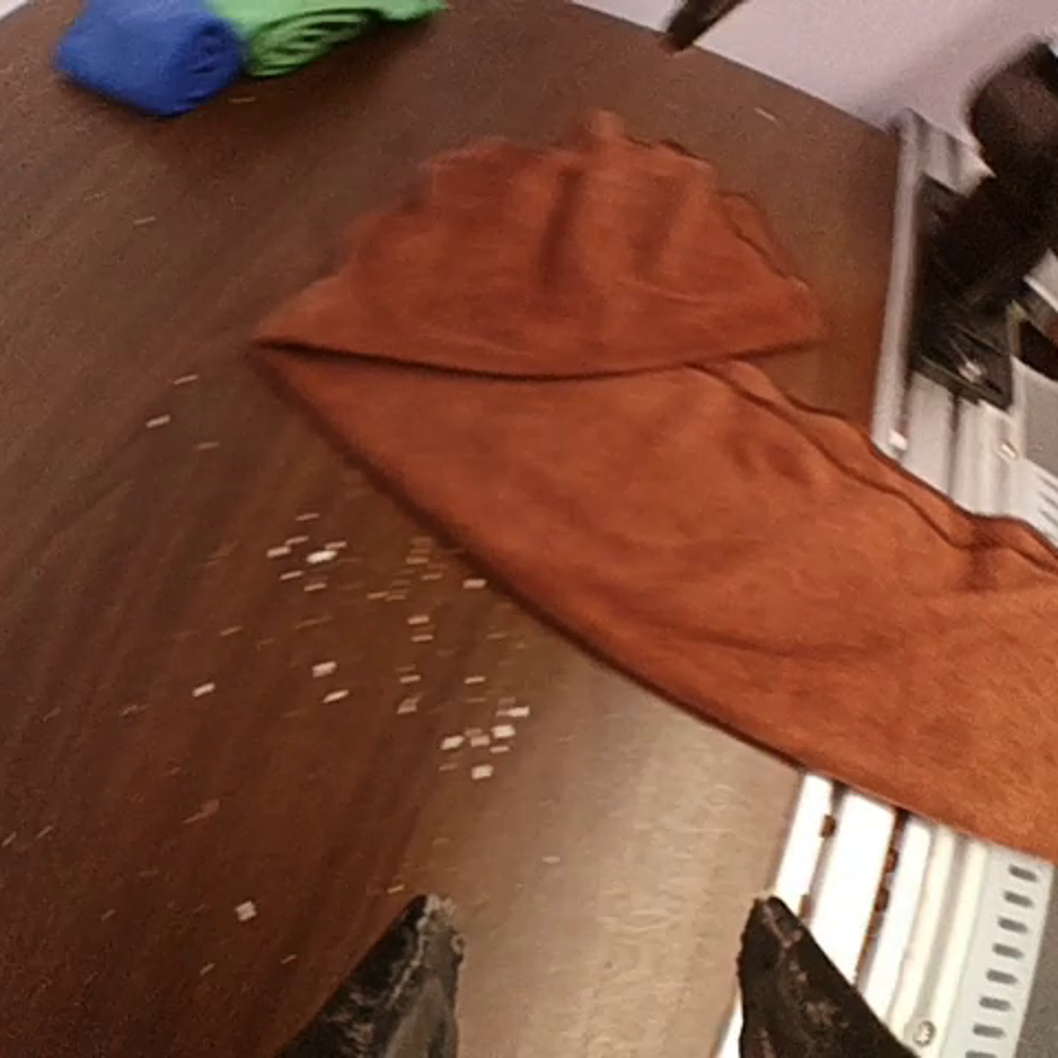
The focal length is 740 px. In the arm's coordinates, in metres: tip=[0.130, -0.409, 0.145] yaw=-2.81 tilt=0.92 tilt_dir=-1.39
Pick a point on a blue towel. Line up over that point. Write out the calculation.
Blue towel: at (159, 56)
Spot straight below the gripper: (507, 918)
Error right in the picture ≈ -0.222 m
Error up in the picture ≈ 0.367 m
Picture right, in the arm's axes = (cos(yaw), sin(yaw)) = (cos(-2.81), sin(-2.81)) = (-0.946, -0.326)
Picture up, in the arm's axes = (-sin(yaw), cos(yaw)) = (0.326, -0.946)
Move = error right × picture right + error up × picture up = -0.222 × (-0.946, -0.326) + 0.367 × (0.326, -0.946) = (0.330, -0.275) m
New position = tip + move = (0.130, -0.409) + (0.330, -0.275) = (0.460, -0.684) m
Distance to move = √(0.330² + (-0.275)²) = 0.430 m
Already lined up (within 0.02 m)? 0.430 ≥ 0.02, so no
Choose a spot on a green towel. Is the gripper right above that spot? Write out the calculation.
Green towel: at (287, 34)
Spot straight below the gripper: (507, 918)
Error right in the picture ≈ -0.160 m
Error up in the picture ≈ 0.405 m
Picture right, in the arm's axes = (cos(yaw), sin(yaw)) = (cos(-2.81), sin(-2.81)) = (-0.946, -0.326)
Picture up, in the arm's axes = (-sin(yaw), cos(yaw)) = (0.326, -0.946)
Move = error right × picture right + error up × picture up = -0.160 × (-0.946, -0.326) + 0.405 × (0.326, -0.946) = (0.283, -0.331) m
New position = tip + move = (0.130, -0.409) + (0.283, -0.331) = (0.413, -0.740) m
Distance to move = √(0.283² + (-0.331)²) = 0.435 m
Lined up (within 0.02 m)? 0.435 ≥ 0.02, so no
